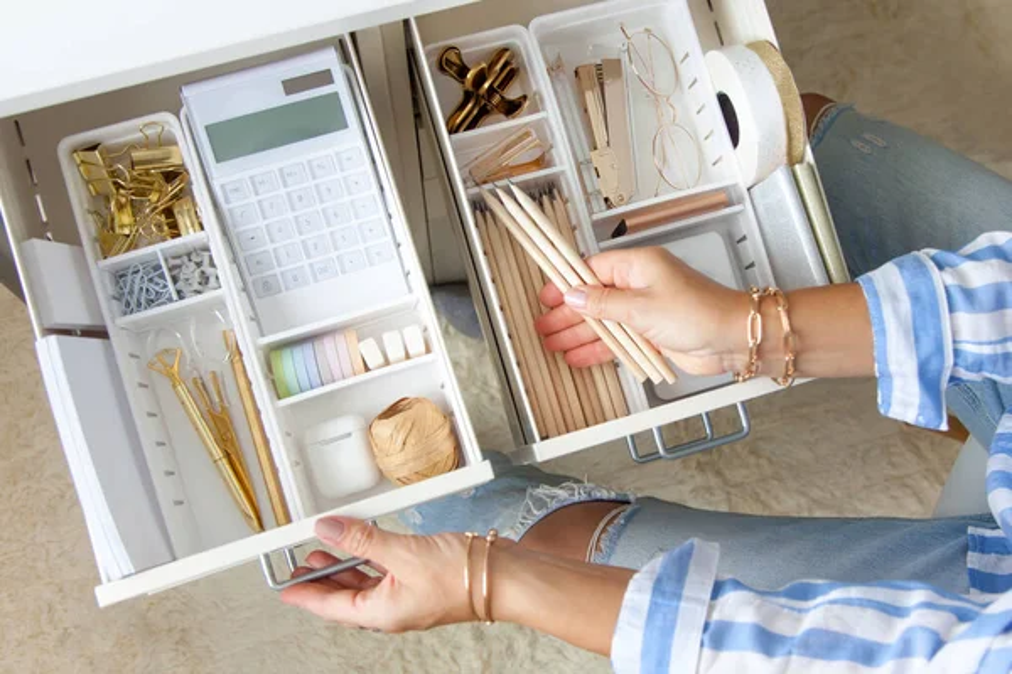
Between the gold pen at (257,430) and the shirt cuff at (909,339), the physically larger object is the gold pen.
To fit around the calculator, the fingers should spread 0.112 m.
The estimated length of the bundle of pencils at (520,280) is 0.180 m.
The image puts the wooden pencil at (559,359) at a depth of 0.941 m.
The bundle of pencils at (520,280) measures 0.070 m across.
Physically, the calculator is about 0.181 m in length.
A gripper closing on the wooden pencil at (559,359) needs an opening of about 0.006 m.
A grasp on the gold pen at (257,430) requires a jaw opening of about 0.010 m.
